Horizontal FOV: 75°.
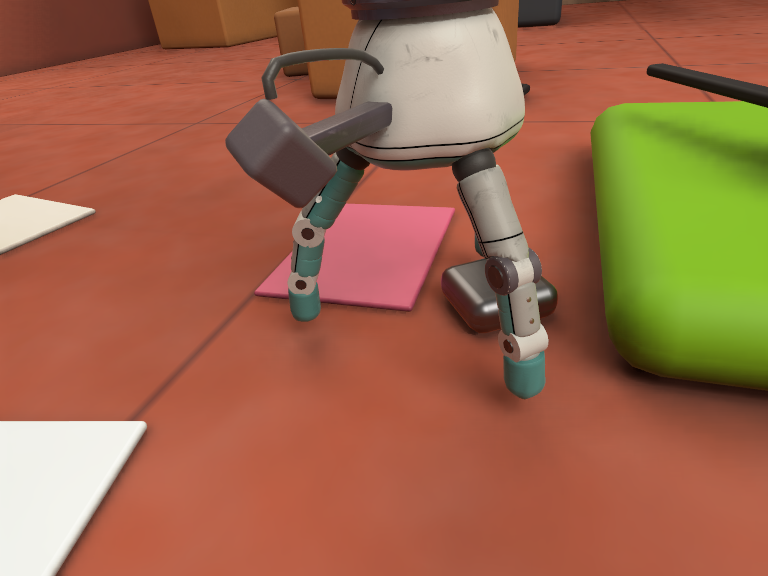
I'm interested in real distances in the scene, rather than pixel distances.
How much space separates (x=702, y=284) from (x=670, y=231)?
4.3cm

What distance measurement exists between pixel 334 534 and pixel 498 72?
16.9cm

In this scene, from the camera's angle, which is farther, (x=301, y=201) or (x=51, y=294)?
(x=51, y=294)

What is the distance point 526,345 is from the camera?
186 millimetres

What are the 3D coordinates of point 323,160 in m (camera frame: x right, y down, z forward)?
(-0.017, -0.036, 0.140)

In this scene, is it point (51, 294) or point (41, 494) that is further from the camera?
point (51, 294)

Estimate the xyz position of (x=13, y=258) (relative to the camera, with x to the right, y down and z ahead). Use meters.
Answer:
(-0.285, -0.023, 0.384)

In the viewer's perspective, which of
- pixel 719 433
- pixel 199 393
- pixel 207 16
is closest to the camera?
pixel 719 433

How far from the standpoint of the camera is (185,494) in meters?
0.19

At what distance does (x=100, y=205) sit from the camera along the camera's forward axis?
470mm

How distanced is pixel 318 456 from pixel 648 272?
15.4 centimetres

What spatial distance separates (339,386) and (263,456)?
0.05 m

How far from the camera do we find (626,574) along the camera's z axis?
15.1cm

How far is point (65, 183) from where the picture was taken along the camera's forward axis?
0.54 metres

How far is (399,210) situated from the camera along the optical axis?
390 mm

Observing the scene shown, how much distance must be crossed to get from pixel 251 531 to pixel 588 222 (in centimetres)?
29.4

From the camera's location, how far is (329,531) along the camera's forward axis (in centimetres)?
17.1

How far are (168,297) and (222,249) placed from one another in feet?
0.21

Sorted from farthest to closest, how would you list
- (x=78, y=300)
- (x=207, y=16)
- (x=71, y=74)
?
(x=207, y=16) → (x=71, y=74) → (x=78, y=300)

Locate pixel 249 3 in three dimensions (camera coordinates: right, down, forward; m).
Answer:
(-0.476, -1.007, 1.767)

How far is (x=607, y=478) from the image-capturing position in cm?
17.9

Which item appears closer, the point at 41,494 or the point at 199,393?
the point at 41,494

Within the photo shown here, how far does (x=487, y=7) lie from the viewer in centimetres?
16.9
